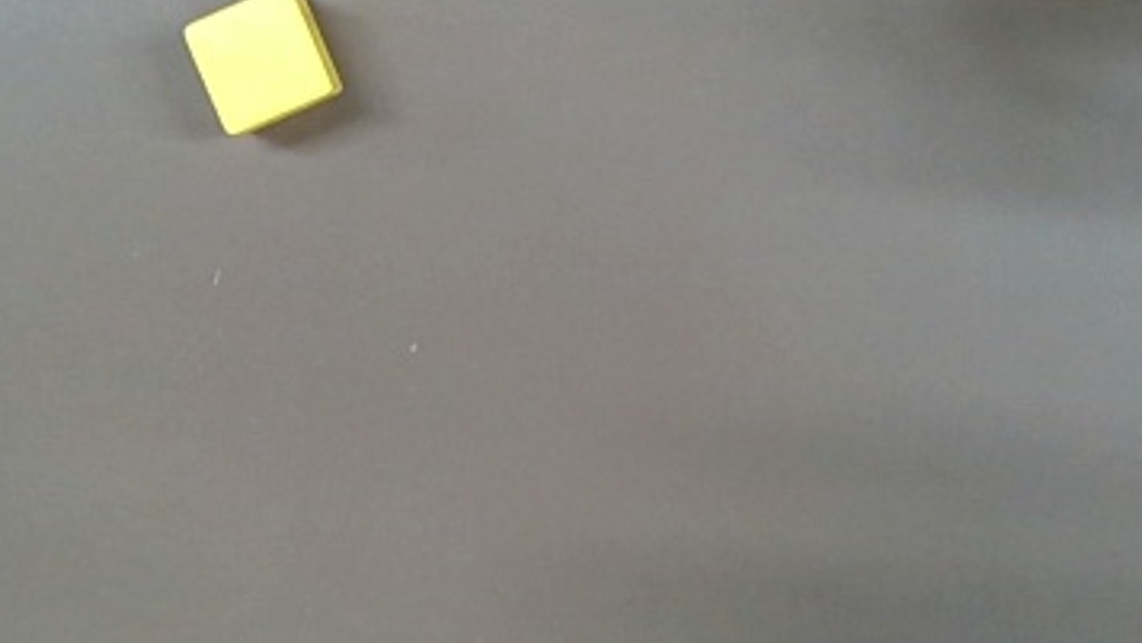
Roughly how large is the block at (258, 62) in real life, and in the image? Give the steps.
Real size ≈ 5.5 cm
Opposite edges: (205, 86), (325, 33)
Apparent size = sqrt((325 - 205)^2 + (86 - 33)^2) = 131 px
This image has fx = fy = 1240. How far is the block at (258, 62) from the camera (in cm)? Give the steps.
Depth = focal length * real size / apparent size = 1240 * 5.5 / 131 = 52.1 cm
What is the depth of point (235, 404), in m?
0.59
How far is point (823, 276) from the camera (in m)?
0.57
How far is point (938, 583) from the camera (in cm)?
59.1
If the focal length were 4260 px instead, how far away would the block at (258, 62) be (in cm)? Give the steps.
Depth = focal length * real size / apparent size = 4260 * 5.5 / 131 = 178.9 cm
